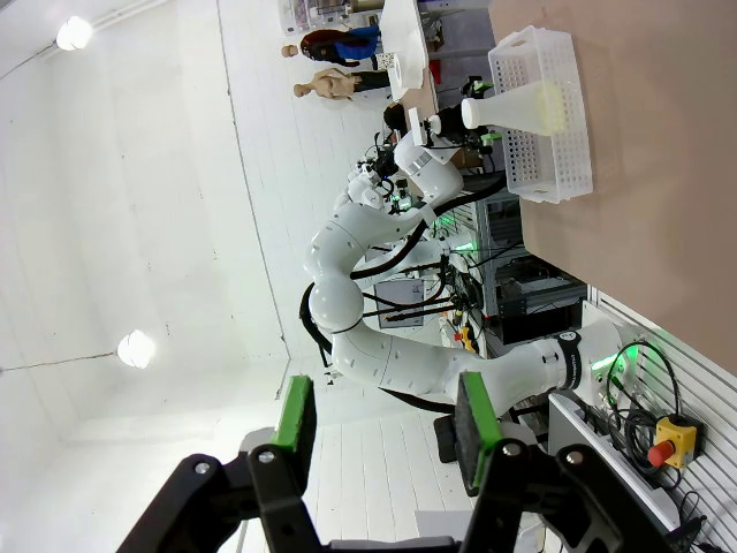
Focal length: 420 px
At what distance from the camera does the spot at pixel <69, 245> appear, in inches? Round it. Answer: The estimated depth of the spot at pixel <69, 245> from the camera is 163 in.
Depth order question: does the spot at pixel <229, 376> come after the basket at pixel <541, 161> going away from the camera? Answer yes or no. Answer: Yes.
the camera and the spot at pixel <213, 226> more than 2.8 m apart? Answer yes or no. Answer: Yes.
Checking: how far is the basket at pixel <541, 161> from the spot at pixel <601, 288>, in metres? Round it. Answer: Measured in 3D, the distance from the basket at pixel <541, 161> to the spot at pixel <601, 288> is 0.28 m.
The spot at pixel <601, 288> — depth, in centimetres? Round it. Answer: From the lens, the spot at pixel <601, 288> is about 63 cm away.
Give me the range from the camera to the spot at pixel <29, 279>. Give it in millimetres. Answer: From the viewpoint of this photo, the spot at pixel <29, 279> is 3525 mm away.
